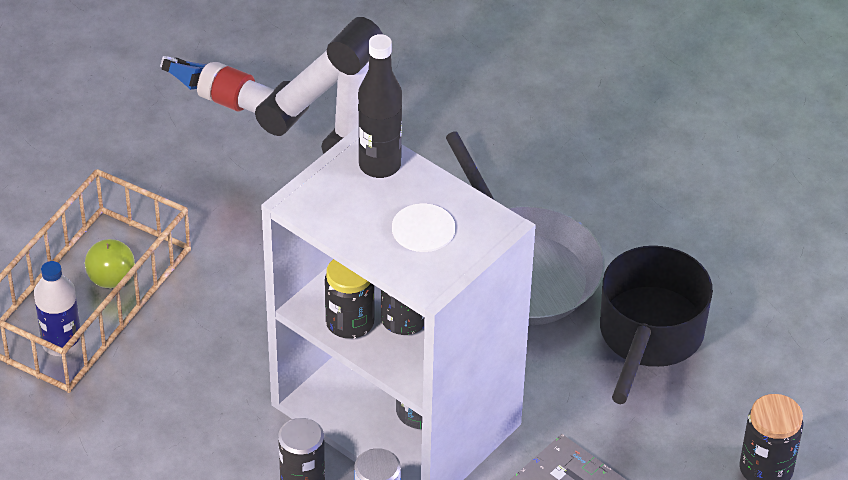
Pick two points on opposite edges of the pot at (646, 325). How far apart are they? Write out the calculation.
Real size ≈ 16.4 cm
Edge pixels: (600, 325), (706, 325)
Size in pixels = 706 - 600 = 106 px
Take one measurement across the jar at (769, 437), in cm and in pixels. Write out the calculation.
Real size ≈ 7.9 cm
Edge pixels: (745, 433), (799, 443)
Size in pixels = √((799 - 745)² + (443 - 433)²) = 55 px
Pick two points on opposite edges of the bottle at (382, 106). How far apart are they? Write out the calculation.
Real size ≈ 5.9 cm
Edge pixels: (358, 106), (401, 106)
Size in pixels = 401 - 358 = 43 px
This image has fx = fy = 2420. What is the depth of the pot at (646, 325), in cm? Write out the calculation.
Distance = focal length × real size / size in pixels = 2420 × 16.4 / 106 = 374.4 cm
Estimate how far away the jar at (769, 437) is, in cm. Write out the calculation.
Distance = focal length × real size / size in pixels = 2420 × 7.9 / 55 = 347.6 cm
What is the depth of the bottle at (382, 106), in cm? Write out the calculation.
Distance = focal length × real size / size in pixels = 2420 × 5.9 / 43 = 332.0 cm
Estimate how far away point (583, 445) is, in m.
3.64
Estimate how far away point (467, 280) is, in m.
3.27
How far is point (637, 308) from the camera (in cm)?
382.0
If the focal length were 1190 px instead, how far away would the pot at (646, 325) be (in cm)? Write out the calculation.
Distance = focal length × real size / size in pixels = 1190 × 16.4 / 106 = 184.1 cm
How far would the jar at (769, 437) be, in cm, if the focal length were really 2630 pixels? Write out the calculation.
Distance = focal length × real size / size in pixels = 2630 × 7.9 / 55 = 377.8 cm
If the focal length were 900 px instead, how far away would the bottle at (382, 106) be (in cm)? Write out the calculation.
Distance = focal length × real size / size in pixels = 900 × 5.9 / 43 = 123.5 cm
